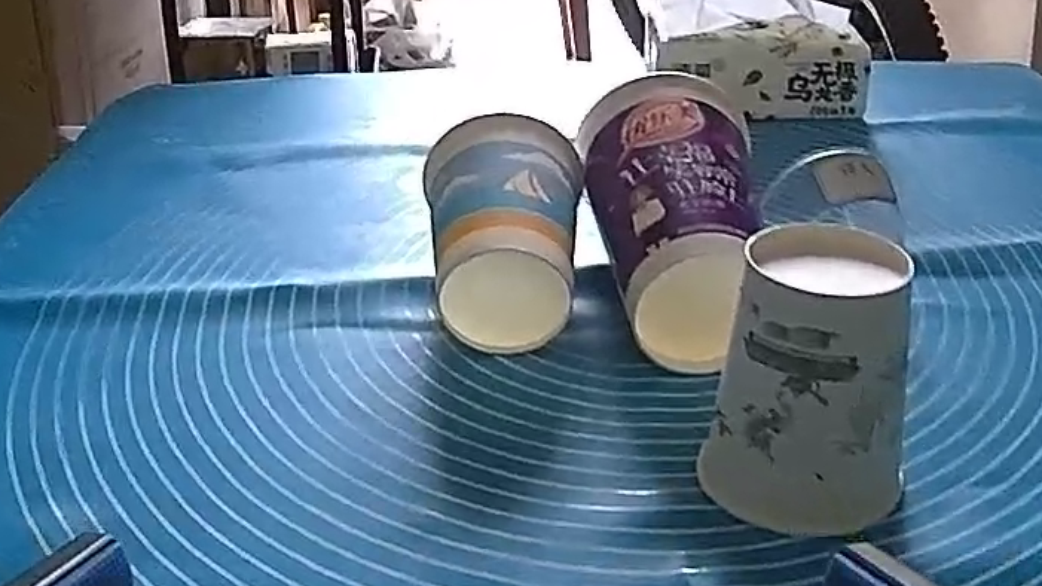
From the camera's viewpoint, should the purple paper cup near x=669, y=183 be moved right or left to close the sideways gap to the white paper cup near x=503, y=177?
left
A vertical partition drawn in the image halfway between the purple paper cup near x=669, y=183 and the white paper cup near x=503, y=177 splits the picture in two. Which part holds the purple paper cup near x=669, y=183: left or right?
right
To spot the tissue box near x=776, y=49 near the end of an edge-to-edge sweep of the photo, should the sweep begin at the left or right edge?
left
